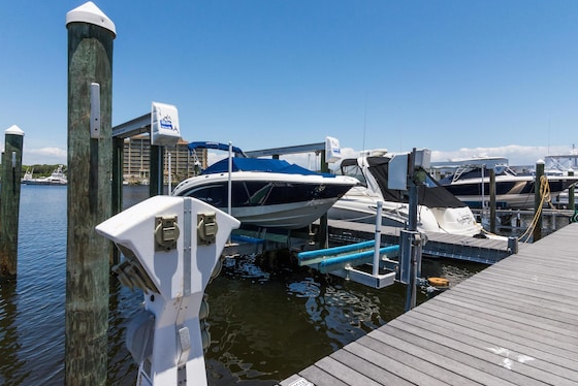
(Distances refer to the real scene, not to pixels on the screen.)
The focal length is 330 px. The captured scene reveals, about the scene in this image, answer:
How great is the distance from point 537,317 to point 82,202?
193 inches

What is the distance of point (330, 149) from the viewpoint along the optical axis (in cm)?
906

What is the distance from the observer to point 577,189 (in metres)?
26.7

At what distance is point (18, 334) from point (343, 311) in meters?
6.08

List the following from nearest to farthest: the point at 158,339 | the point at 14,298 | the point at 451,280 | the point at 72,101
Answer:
the point at 158,339 → the point at 72,101 → the point at 14,298 → the point at 451,280

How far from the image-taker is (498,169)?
2087cm

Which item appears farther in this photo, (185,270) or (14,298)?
(14,298)

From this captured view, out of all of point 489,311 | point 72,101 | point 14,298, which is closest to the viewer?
point 72,101

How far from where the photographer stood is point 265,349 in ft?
17.9

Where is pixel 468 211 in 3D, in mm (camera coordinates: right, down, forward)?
(6399, 647, 11729)

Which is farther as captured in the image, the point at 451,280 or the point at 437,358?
the point at 451,280

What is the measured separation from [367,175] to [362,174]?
507 millimetres

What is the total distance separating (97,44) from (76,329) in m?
2.46

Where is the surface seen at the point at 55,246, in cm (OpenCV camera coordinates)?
(-943, 215, 1323)

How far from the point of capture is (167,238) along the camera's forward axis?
1712 millimetres

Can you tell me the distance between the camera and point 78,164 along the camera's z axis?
9.14 ft

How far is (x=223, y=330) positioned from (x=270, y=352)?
119 cm

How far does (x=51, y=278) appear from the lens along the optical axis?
9.11 m

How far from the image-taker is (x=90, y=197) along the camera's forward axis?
283cm

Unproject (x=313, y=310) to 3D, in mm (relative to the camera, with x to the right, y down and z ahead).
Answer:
(517, 2488, 7007)

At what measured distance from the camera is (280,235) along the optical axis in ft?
31.1

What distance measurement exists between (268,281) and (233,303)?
68.2 inches
